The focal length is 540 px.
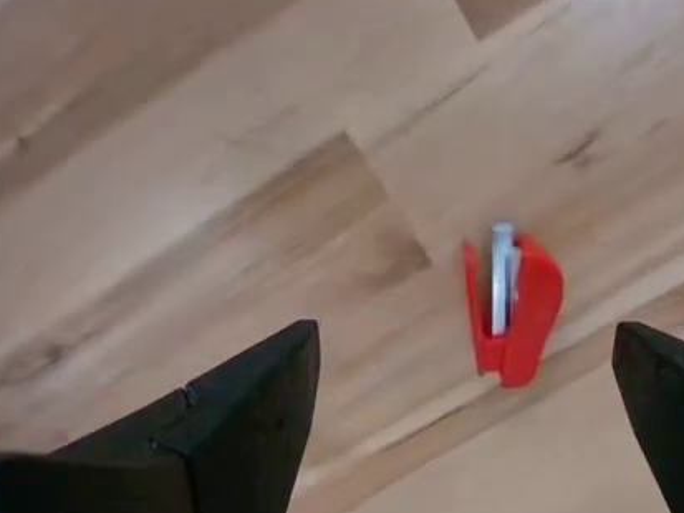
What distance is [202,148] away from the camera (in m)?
0.145

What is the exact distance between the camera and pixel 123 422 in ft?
0.226

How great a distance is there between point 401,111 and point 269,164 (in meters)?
0.037

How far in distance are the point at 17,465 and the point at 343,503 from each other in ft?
0.522

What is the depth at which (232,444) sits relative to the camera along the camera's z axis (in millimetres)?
70

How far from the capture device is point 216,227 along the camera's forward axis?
15.2 centimetres

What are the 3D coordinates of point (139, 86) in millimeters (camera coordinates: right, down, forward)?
(-50, -42, 141)

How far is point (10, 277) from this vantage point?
0.530ft

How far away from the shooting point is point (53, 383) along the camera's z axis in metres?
0.172

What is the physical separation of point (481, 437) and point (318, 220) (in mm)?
88

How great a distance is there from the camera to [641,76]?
12.9 centimetres

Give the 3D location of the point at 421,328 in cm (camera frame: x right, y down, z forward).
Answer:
(2.4, 2.1, 15.8)

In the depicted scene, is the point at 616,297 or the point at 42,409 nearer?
the point at 616,297

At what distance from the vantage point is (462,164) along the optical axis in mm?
141

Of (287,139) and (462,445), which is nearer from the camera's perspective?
(287,139)

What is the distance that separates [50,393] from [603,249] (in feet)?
0.557

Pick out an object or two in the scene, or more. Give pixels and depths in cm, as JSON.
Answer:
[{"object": "small red stapler", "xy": [520, 313], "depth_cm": 13.7}]
